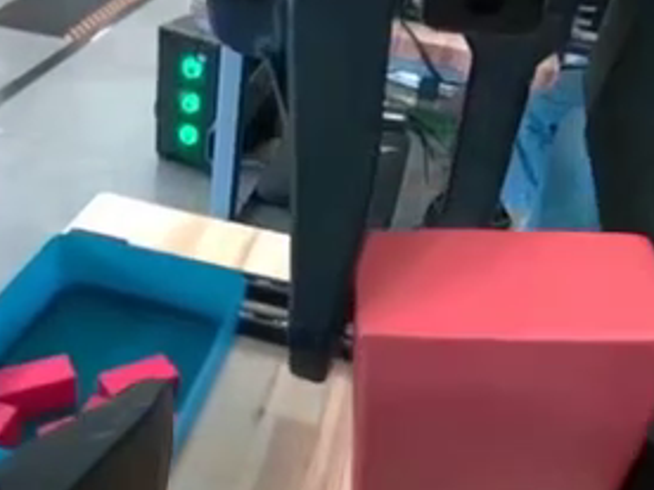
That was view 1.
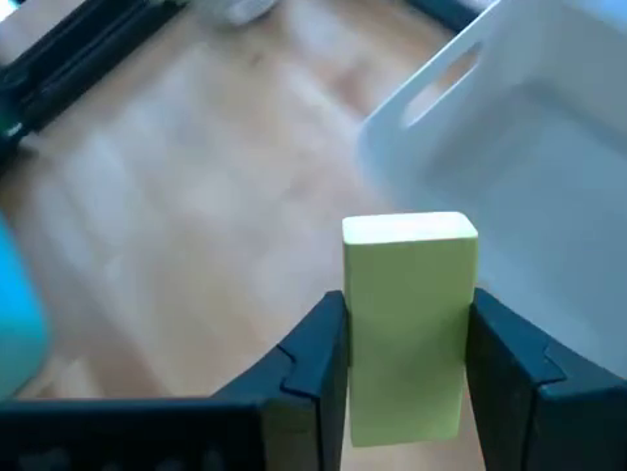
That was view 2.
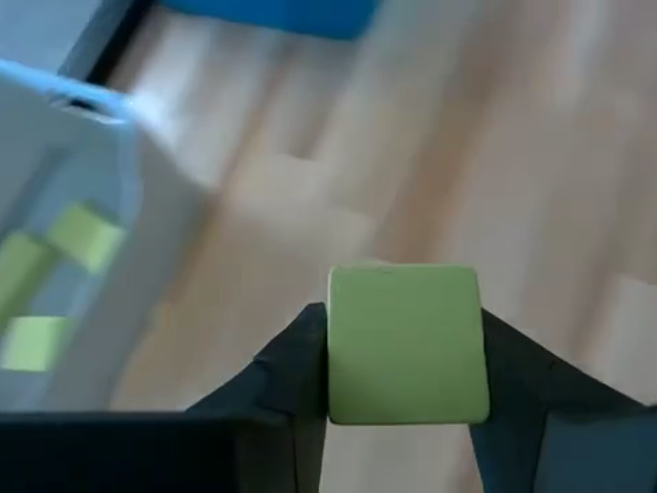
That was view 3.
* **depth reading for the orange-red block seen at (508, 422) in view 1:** 0.08 meters
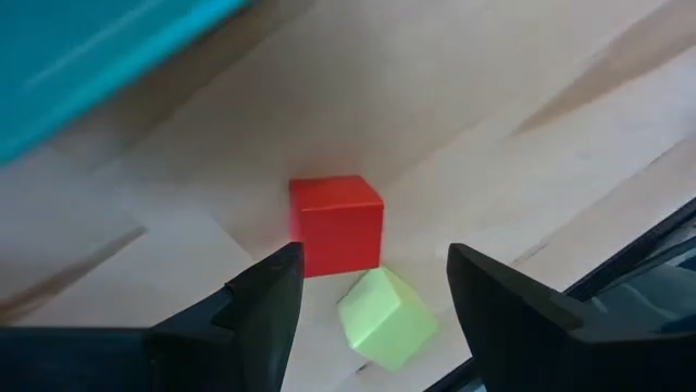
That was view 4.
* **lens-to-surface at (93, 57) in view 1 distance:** 3.59 meters
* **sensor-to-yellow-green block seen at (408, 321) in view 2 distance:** 0.10 meters
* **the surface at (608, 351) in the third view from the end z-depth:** 0.21 meters
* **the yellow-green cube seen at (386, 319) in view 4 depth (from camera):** 0.15 meters
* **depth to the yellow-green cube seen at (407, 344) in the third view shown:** 0.08 meters
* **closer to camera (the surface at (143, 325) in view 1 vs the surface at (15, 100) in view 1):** the surface at (143, 325) in view 1
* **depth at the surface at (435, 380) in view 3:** 0.08 meters
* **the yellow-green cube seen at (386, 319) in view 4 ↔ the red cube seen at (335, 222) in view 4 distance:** 0.05 meters
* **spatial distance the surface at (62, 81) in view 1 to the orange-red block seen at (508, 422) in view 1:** 3.50 meters
